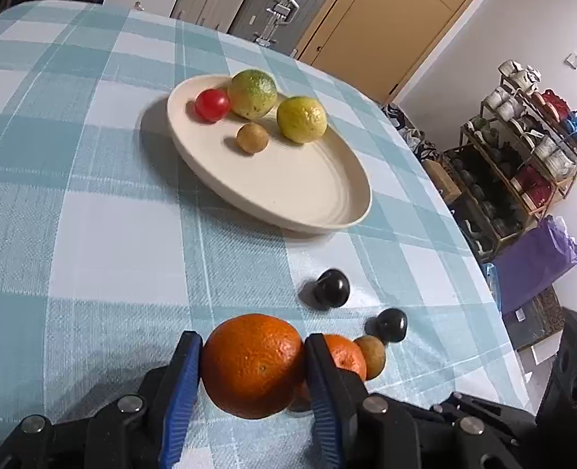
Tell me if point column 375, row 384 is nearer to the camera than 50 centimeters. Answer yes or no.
yes
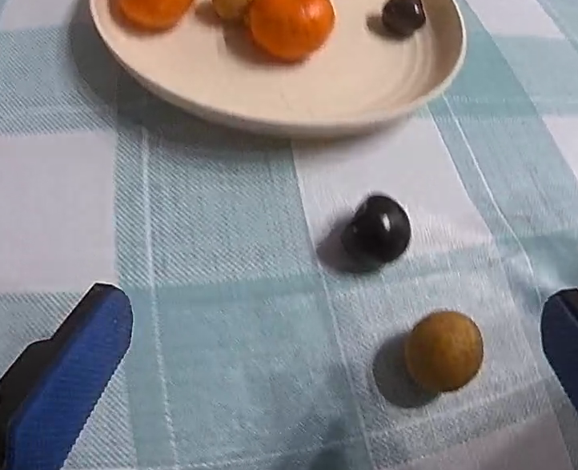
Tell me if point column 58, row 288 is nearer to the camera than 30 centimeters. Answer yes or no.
yes
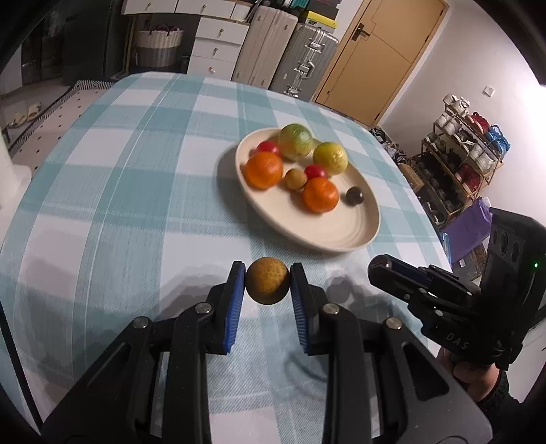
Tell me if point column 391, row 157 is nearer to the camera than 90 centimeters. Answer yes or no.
no
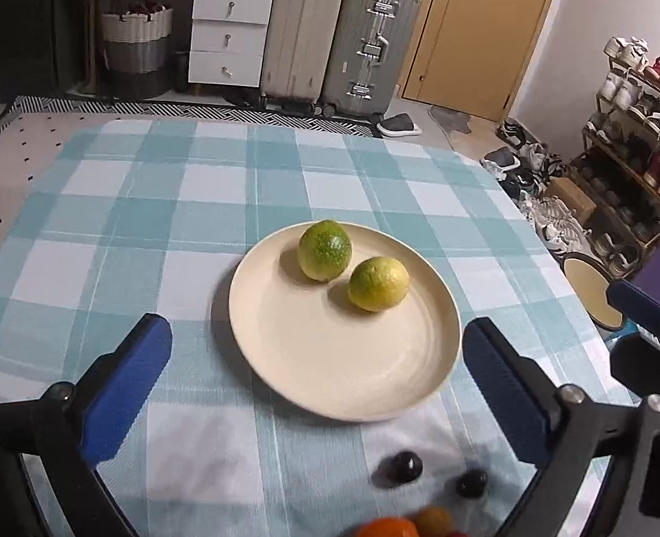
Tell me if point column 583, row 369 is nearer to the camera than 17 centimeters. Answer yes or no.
no
